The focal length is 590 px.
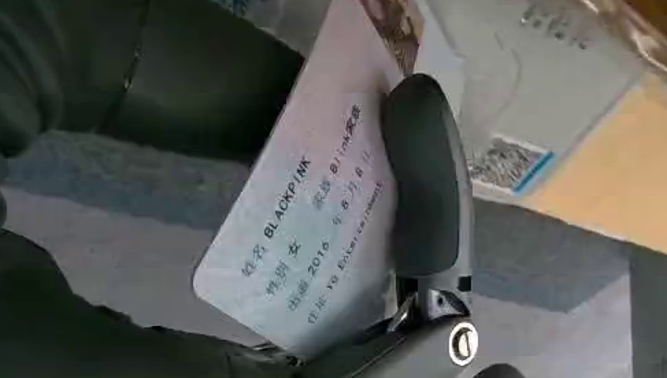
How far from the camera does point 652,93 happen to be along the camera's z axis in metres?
0.20

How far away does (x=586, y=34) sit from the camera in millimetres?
157

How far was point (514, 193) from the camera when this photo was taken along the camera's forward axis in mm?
208

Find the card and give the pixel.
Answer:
(308,211)

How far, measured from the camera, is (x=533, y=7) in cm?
15.1

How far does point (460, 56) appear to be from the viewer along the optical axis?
16.1cm

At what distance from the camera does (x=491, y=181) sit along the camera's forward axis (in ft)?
0.66
